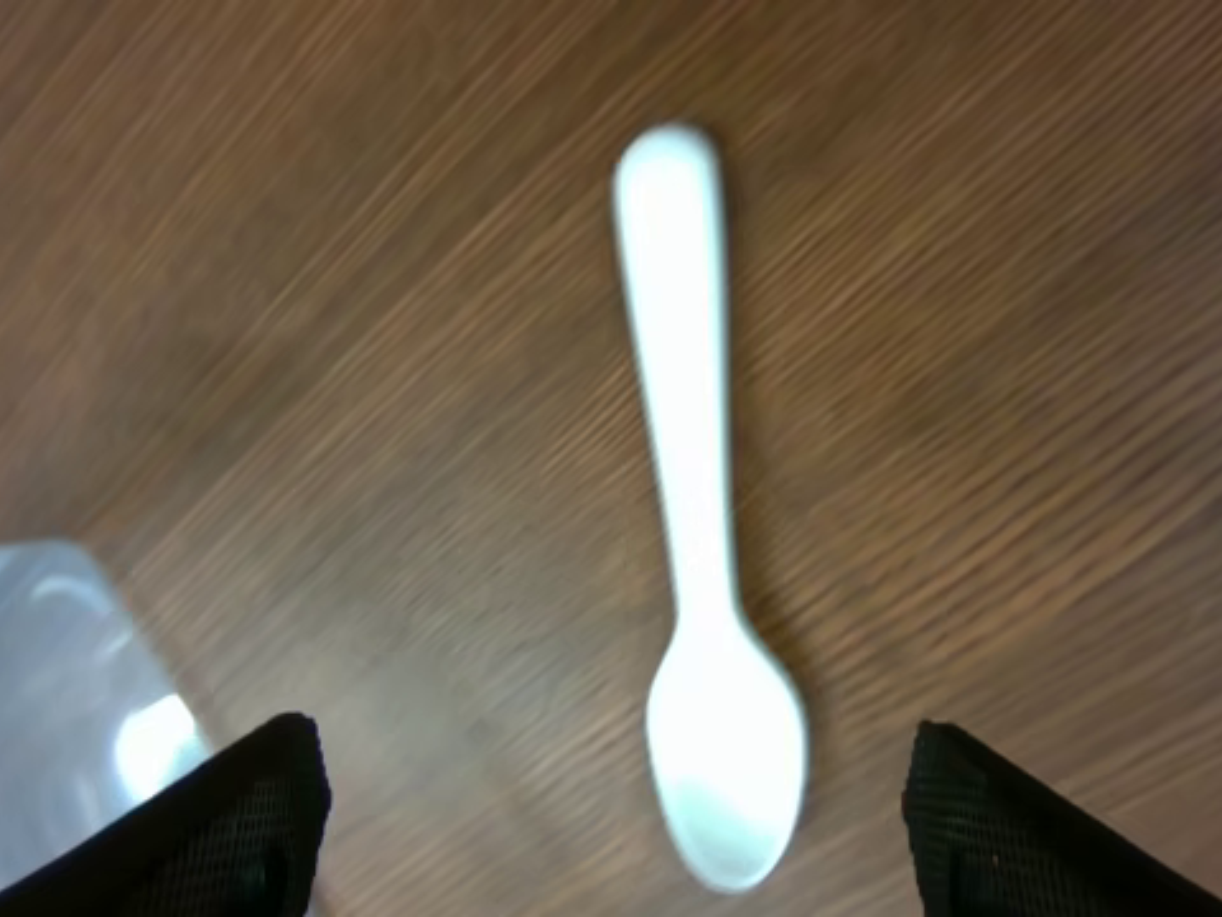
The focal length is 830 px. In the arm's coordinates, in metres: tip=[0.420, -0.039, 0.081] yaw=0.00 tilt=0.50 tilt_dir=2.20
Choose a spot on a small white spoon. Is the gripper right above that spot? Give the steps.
Small white spoon: at (726, 727)
Going straight down, the gripper lands at: (739, 605)
Error right in the image ≈ -0.002 m
Error up in the image ≈ -0.027 m
Image right, in the arm's axes = (cos(yaw), sin(yaw)) = (cos(0.00), sin(0.00)) = (1.000, 0.000)
Image up, in the arm's axes = (-sin(yaw), cos(yaw)) = (0.000, 1.000)
Move = error right · image right + error up · image up = -0.002 · (1.000, 0.000) + (-0.027) · (0.000, 1.000) = (-0.002, -0.027) m
Target = tip + move = (0.420, -0.039) + (-0.002, -0.027) = (0.418, -0.066) m
Length of the move = √((-0.002)² + (-0.027)²) = 0.027 m
Lined up (within 0.02 m)? 0.027 ≥ 0.02, so no
